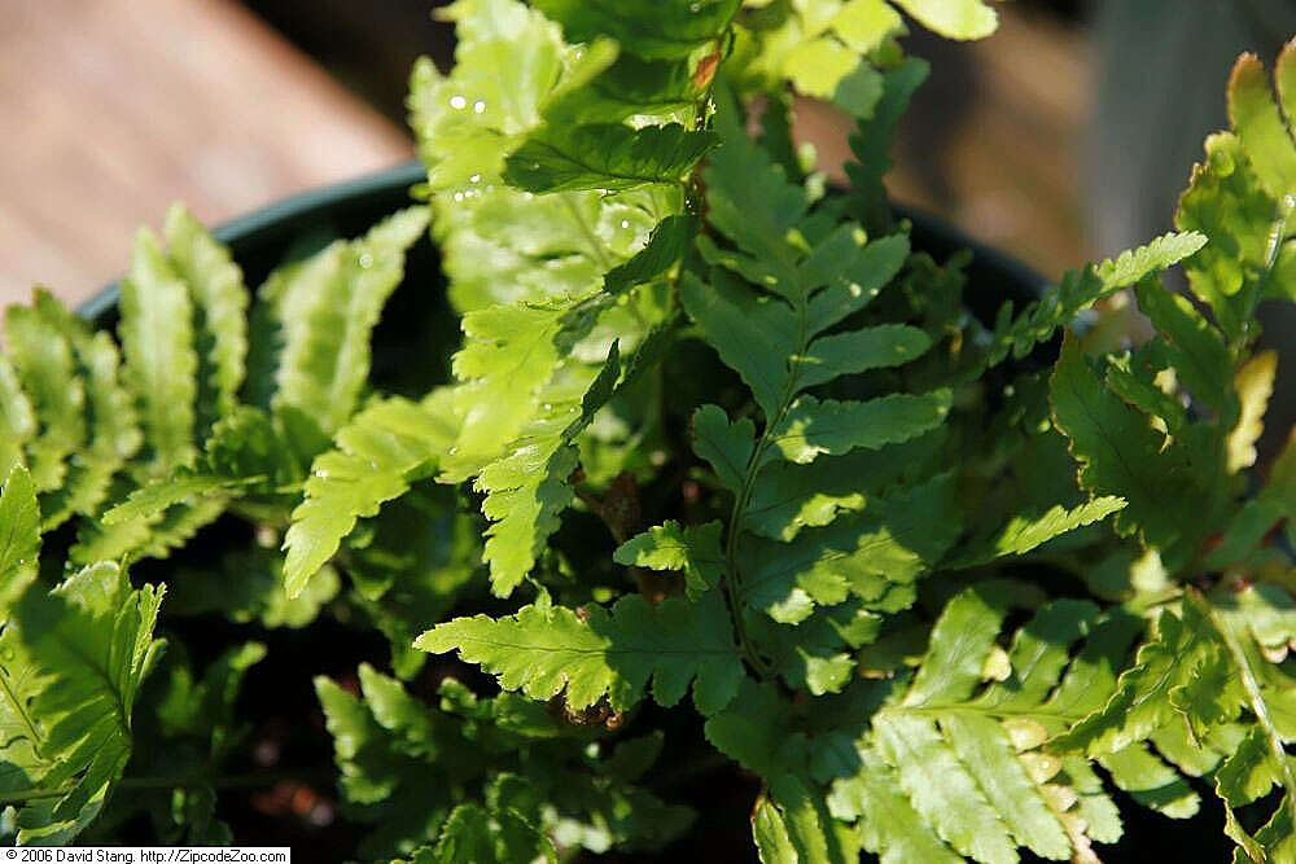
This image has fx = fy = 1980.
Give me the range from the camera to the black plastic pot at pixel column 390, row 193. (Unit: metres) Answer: 0.359 metres
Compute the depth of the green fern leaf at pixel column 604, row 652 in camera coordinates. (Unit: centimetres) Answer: 29.2 centimetres
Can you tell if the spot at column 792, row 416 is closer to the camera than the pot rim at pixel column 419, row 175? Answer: yes
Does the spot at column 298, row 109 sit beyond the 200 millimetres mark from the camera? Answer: yes
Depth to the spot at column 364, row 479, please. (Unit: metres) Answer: 0.301 metres
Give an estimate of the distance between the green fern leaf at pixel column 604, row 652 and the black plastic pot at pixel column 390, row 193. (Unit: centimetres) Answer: 10.9 centimetres
